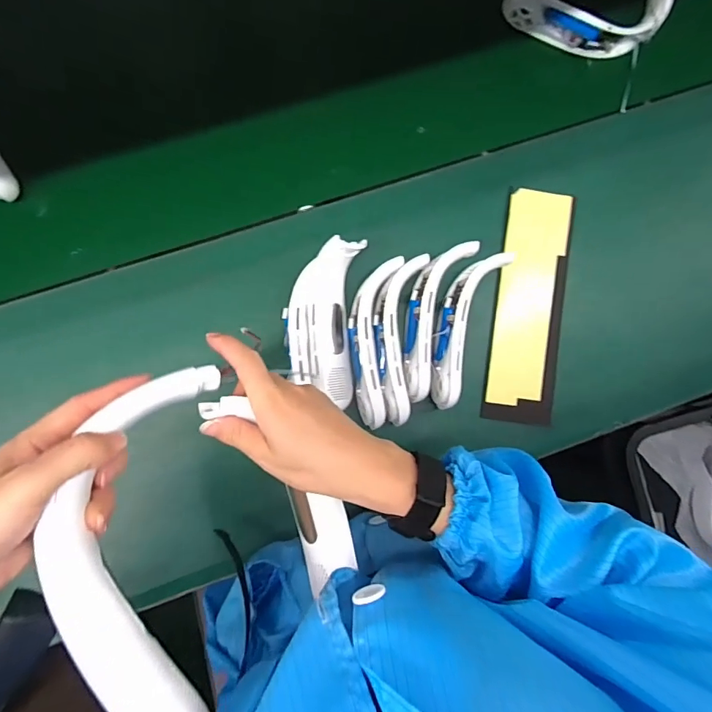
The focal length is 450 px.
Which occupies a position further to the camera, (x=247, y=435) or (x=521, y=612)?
(x=247, y=435)

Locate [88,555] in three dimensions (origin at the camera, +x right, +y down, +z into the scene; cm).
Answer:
(-14.4, 10.7, 25.2)

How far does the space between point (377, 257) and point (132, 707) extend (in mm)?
470

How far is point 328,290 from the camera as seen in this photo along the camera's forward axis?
1.718 feet

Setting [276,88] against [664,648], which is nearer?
[664,648]

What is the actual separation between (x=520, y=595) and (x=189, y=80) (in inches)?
35.02

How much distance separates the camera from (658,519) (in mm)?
939

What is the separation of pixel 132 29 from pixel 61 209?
335 millimetres

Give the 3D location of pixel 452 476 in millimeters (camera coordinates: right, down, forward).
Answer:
(71, 86, 325)

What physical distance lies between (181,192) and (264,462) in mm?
417

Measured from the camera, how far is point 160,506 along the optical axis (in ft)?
1.817

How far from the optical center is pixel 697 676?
7.29 inches

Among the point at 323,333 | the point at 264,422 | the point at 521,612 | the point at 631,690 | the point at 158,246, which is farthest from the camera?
the point at 158,246

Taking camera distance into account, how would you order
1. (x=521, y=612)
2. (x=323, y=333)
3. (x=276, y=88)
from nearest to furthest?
1. (x=521, y=612)
2. (x=323, y=333)
3. (x=276, y=88)

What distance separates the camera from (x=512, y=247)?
1.877 ft

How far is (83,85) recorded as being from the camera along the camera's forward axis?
2.245 ft

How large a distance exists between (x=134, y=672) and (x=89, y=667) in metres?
0.022

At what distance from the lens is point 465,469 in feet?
1.084

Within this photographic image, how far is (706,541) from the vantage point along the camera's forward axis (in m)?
0.930

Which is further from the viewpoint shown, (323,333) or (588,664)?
(323,333)

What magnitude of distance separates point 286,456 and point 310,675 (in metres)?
0.119

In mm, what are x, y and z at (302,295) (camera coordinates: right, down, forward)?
(-60, -70, 511)

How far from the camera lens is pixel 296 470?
0.995ft
